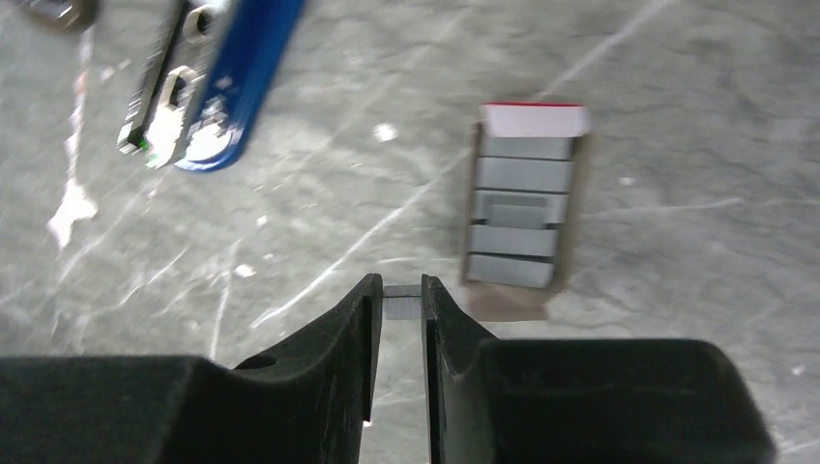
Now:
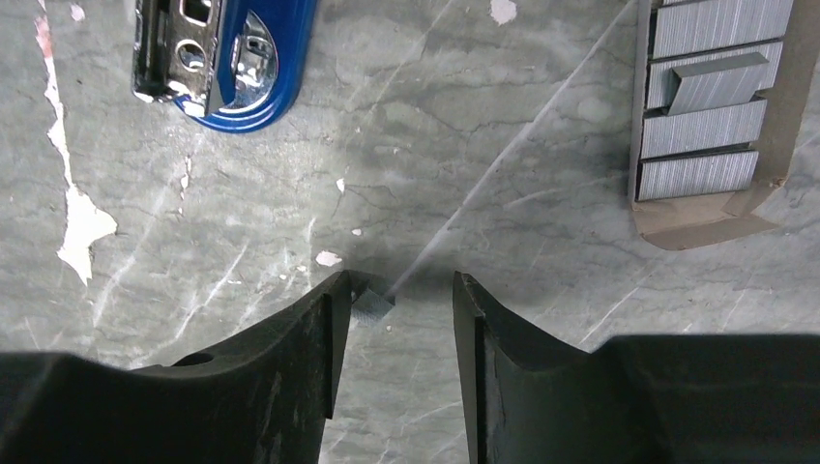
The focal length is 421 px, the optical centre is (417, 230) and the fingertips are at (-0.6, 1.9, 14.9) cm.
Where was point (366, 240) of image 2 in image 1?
[274, 263]
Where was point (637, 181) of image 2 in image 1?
[465, 265]
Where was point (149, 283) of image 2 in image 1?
[110, 259]
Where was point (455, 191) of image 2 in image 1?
[342, 244]
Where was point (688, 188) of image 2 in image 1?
[502, 278]
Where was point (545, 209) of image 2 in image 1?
[406, 271]
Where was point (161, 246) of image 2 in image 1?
[126, 234]
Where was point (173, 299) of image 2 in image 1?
[125, 274]
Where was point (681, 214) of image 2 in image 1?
[498, 296]
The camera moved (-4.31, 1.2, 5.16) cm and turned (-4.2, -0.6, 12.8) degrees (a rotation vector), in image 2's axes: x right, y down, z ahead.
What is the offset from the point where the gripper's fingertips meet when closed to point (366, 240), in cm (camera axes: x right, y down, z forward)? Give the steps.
Match in image 1: (274, 263)
Lens distortion: small
With the camera's turn undone = (274, 263) rotated by (4.2, 0.6, -12.8) degrees = (287, 262)
Parallax in x = 287 − 366 = -79 px
Pixels from centre = 287 − 417 = -130 px
Depth = (focal length × move right − pixels from centre × move ahead) ÷ parallax = (421 × (-4.31) − (-130) × 5.16) ÷ (-79) = (-1814.51 − (-670.8)) ÷ (-79) = -1143.71 ÷ (-79) = 14.5 cm
Right of the camera = (x − centre x) × depth ÷ focal length = (366 − 417) × 14.5 ÷ 421 = -1.8 cm
Down from the camera = (y − centre y) × depth ÷ focal length = (240 − 230) × 14.5 ÷ 421 = 0.3 cm
Offset = (right, down, depth) − fingertips = (-1.8, 0.3, 14.5) − (-0.6, 1.9, 14.9) = (-1.2, -1.6, -0.4) cm
Would the fingertips close on that exact spot? maybe
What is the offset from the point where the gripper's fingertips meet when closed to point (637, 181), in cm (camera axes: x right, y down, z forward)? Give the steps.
Match in image 1: (465, 265)
Lens distortion: small
With the camera's turn undone = (465, 265) rotated by (4.2, 0.6, -12.8) degrees = (472, 222)
Parallax in x = 472 − 637 = -165 px
Pixels from centre = 472 − 417 = 55 px
Depth = (focal length × move right − pixels from centre × move ahead) ÷ parallax = (421 × (-4.31) − 55 × 5.16) ÷ (-165) = (-1814.51 − 283.8) ÷ (-165) = -2098.31 ÷ (-165) = 12.7 cm
Right of the camera = (x − centre x) × depth ÷ focal length = (637 − 417) × 12.7 ÷ 421 = 6.6 cm
Down from the camera = (y − centre y) × depth ÷ focal length = (181 − 230) × 12.7 ÷ 421 = -1.5 cm
Offset = (right, down, depth) − fingertips = (6.6, -1.5, 12.7) − (-0.6, 1.9, 14.9) = (7.2, -3.4, -2.2) cm
Would the fingertips close on that exact spot? no
